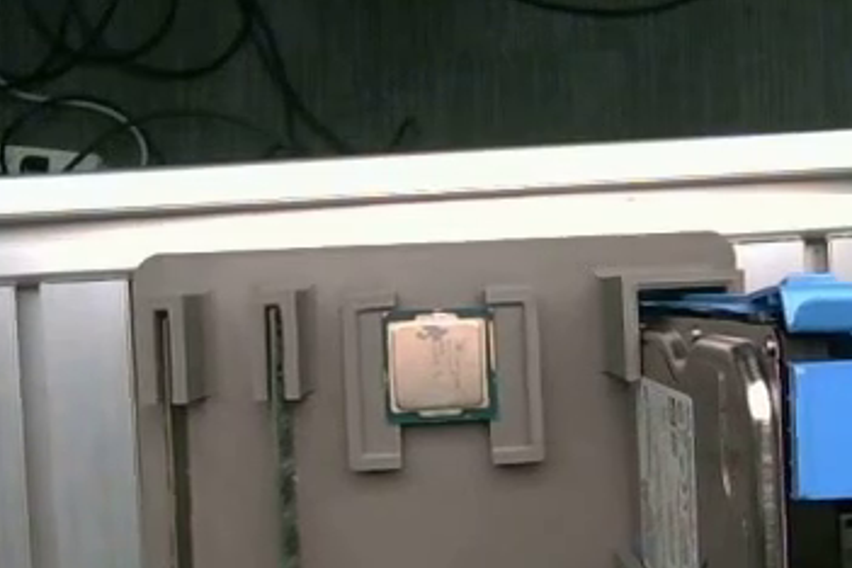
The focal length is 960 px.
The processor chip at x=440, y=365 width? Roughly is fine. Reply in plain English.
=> Approximately 4 centimeters.
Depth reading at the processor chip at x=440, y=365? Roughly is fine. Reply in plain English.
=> I'd estimate 32 centimeters.
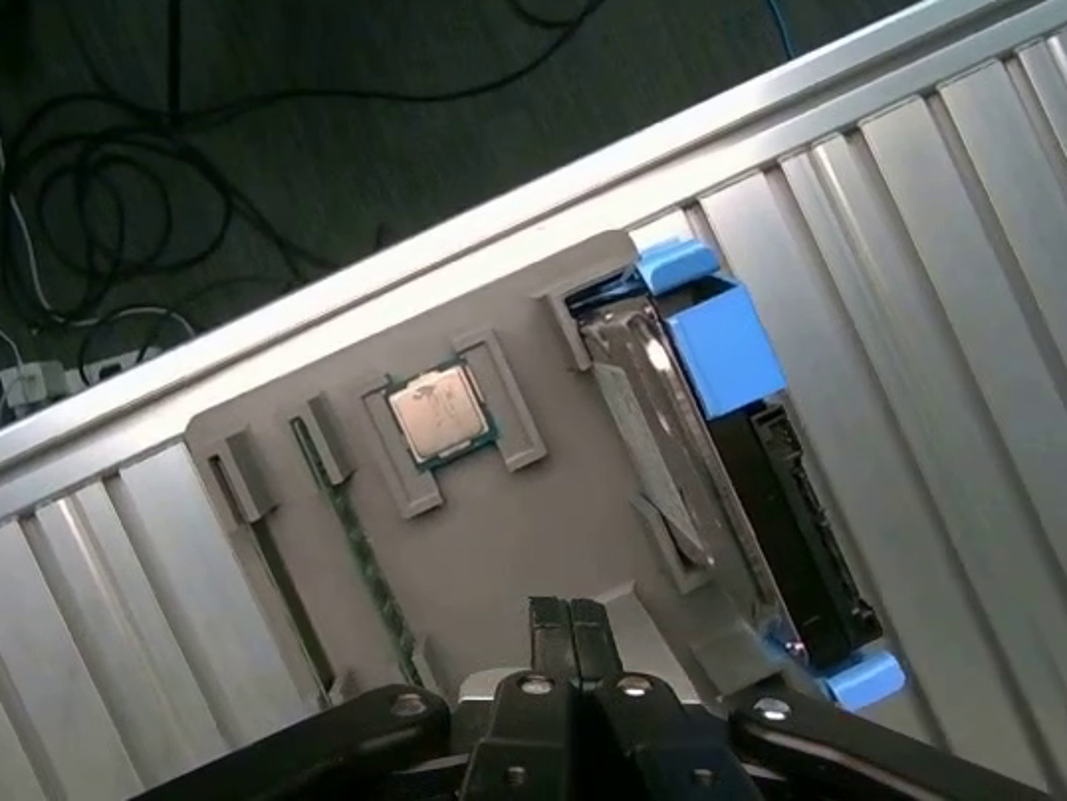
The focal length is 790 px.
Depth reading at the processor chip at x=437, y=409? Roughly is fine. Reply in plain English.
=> I'd estimate 32 centimeters.
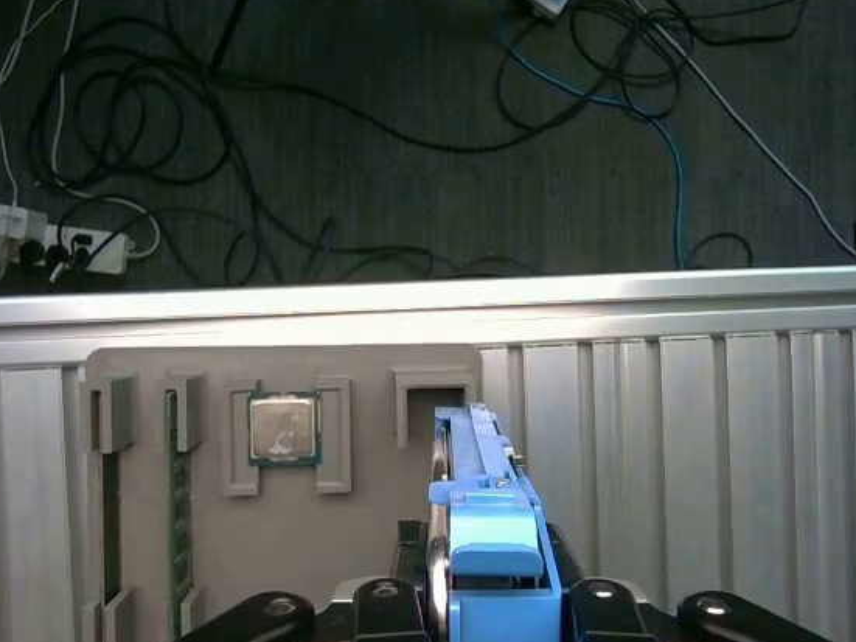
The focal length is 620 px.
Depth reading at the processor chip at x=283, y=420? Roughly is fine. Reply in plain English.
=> I'd estimate 31 centimeters.
